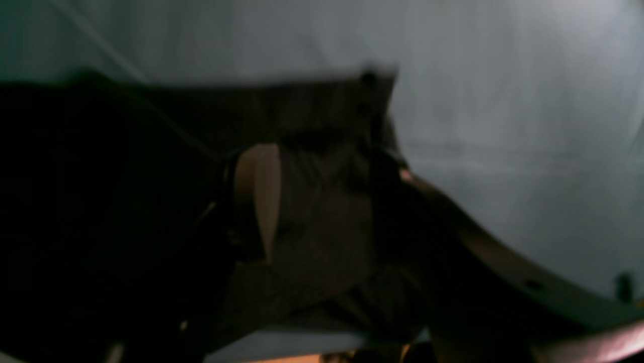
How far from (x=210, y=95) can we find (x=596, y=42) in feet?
1.646

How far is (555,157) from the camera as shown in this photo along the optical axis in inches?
12.39

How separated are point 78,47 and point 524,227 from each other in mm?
424

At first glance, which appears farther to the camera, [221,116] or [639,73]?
[639,73]

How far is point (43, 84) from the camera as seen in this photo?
18.4 cm

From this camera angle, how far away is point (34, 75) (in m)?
0.189

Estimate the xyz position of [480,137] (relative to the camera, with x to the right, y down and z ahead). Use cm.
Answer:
(16.5, -4.6, 28.7)

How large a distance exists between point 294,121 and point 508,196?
235 millimetres

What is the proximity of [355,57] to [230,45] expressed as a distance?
112mm

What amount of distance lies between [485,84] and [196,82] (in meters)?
0.291

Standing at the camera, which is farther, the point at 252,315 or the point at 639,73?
the point at 639,73

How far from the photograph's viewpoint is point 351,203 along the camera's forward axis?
0.733ft

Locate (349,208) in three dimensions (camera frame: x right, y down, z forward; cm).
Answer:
(2.2, 2.1, 22.1)

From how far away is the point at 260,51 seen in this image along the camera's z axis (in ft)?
0.768

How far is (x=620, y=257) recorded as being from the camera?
327 millimetres

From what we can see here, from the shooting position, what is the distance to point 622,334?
0.139ft

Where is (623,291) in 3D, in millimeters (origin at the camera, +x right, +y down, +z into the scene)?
(360, 130, 322)

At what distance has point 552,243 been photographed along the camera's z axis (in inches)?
11.66

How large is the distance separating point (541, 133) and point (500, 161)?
0.246 feet

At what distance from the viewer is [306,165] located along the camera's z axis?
0.704 feet

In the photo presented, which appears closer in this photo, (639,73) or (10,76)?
(10,76)
